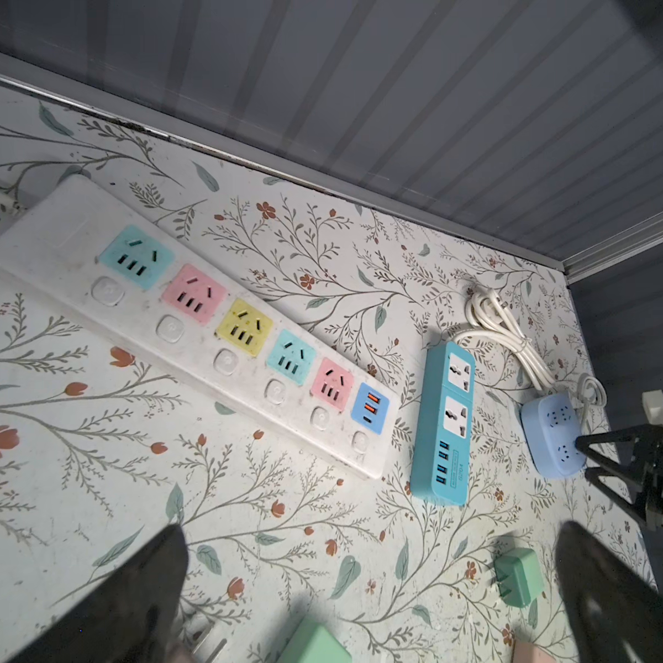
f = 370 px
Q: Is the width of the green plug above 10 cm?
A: no
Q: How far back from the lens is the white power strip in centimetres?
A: 26.2 cm
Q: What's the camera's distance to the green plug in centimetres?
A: 38.2 cm
